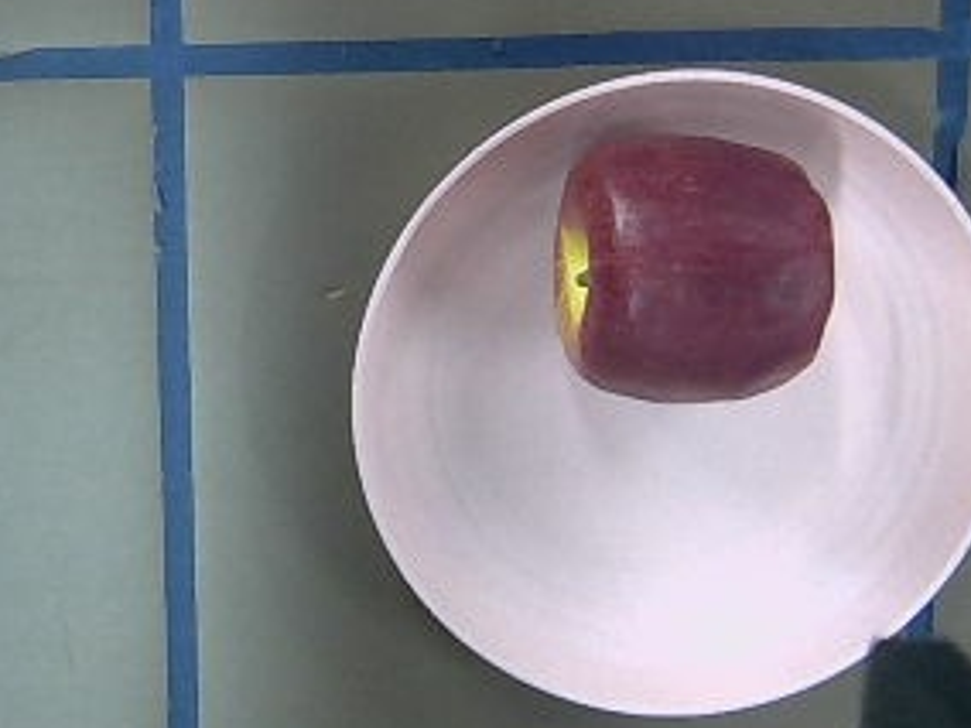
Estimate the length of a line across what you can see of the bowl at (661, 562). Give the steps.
Physical span ≈ 19.6 cm
Edges: (683, 73), (683, 712)
Span in pixels = 712 − 73 = 639 px
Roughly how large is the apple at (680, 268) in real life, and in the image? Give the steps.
Physical span ≈ 7.5 cm
Edges: (555, 268), (832, 268)
Span in pixels = 832 − 555 = 277 px
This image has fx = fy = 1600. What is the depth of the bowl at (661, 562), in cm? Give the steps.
Distance = focal length × physical span ÷ span in pixels = 1600 × 19.6 ÷ 639 = 49.1 cm
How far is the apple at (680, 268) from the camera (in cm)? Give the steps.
Distance = focal length × physical span ÷ span in pixels = 1600 × 7.5 ÷ 277 = 43.3 cm
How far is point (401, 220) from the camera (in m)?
0.493
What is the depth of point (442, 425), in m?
0.493
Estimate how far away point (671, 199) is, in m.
0.421
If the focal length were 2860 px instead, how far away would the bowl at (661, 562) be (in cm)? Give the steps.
Distance = focal length × physical span ÷ span in pixels = 2860 × 19.6 ÷ 639 = 87.7 cm
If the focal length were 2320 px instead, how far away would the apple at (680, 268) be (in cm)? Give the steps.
Distance = focal length × physical span ÷ span in pixels = 2320 × 7.5 ÷ 277 = 62.8 cm
